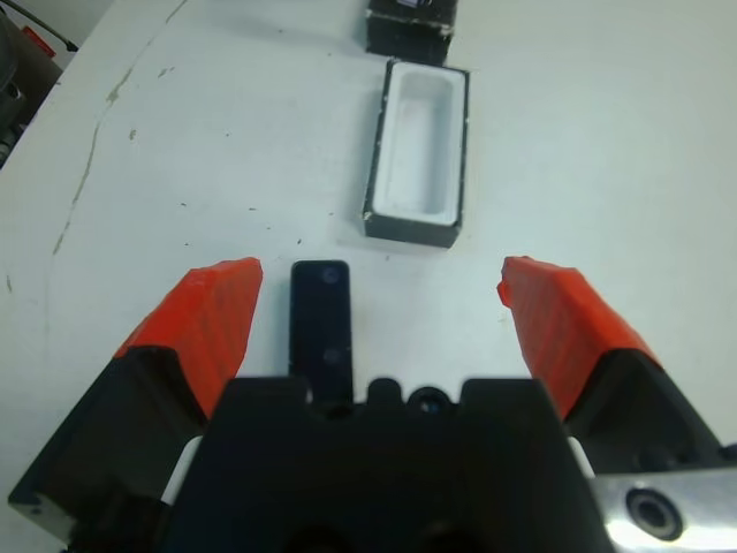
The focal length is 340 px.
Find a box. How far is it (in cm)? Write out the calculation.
Pixel: (377, 149)
Opposite edges: (374, 147), (465, 160)
Size in the image = √((465 - 374)² + (160 - 147)²) = 92 px
Physical size ≈ 4.9 cm
Distance = focal length · physical size / size in the image = 340 · 4.9 / 92 = 18.1 cm
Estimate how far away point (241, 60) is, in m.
0.215
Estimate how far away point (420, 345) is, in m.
0.171
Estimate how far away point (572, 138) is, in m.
0.221
